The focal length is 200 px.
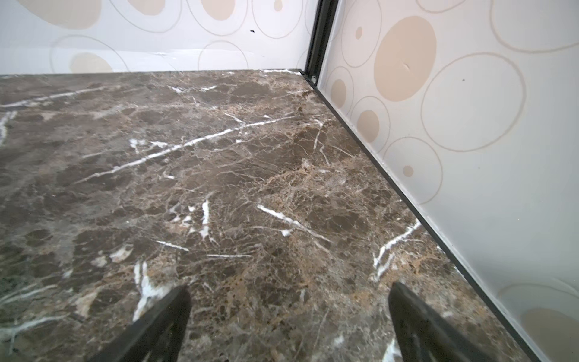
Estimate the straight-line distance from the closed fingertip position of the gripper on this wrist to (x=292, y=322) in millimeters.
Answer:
88

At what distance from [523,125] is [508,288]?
6.76 inches

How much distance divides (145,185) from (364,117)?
363 mm

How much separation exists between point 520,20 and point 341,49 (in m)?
0.270

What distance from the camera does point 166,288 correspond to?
16.2 centimetres

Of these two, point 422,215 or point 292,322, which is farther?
point 422,215

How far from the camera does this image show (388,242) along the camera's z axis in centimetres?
21.8

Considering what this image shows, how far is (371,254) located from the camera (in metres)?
0.206

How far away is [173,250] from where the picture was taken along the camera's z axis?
7.09 inches

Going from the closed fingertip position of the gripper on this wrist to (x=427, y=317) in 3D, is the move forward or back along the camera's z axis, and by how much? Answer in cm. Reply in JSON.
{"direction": "back", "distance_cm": 2.4}

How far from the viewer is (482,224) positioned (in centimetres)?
24.5

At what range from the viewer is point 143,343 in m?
0.066

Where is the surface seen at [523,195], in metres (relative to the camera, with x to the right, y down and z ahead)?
(0.243, 0.016, 0.210)

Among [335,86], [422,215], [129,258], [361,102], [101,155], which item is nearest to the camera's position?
[129,258]

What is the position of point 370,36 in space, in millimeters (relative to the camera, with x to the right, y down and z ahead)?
(137, -227, 344)

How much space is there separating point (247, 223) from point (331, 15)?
419 millimetres

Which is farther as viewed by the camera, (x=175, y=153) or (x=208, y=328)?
(x=175, y=153)

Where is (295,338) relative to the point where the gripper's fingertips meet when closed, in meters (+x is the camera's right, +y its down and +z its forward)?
(0.005, 0.064, 0.061)

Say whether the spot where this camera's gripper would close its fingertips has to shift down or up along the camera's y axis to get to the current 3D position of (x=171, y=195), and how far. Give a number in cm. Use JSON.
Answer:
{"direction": "up", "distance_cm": 3.5}

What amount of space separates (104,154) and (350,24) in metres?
0.433

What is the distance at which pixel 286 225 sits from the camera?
21.2 centimetres

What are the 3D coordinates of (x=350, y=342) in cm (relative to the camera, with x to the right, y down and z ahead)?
(4.8, 12.0, 15.9)

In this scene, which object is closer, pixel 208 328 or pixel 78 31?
pixel 208 328

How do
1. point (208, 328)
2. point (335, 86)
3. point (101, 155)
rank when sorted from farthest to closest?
1. point (335, 86)
2. point (101, 155)
3. point (208, 328)

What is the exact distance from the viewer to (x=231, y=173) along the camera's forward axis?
24.3cm

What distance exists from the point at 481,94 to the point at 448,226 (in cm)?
16.0

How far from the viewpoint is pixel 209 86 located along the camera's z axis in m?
0.352
